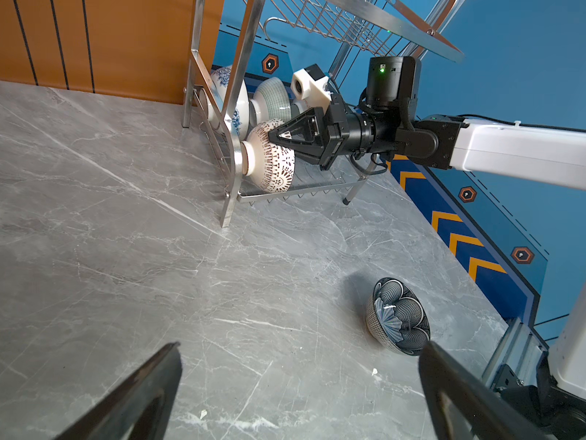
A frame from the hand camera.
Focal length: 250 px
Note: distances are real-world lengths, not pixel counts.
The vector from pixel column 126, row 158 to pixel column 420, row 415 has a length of 58.6 cm.
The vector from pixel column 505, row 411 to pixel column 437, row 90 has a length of 88.9 cm.
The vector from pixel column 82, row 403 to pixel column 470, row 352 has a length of 62.1 cm.
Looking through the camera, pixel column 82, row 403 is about 23.4 cm away.
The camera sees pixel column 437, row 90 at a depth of 73.9 cm.
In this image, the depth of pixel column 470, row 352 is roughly 49.4 cm.
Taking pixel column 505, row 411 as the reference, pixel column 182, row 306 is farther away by 25.1 cm.
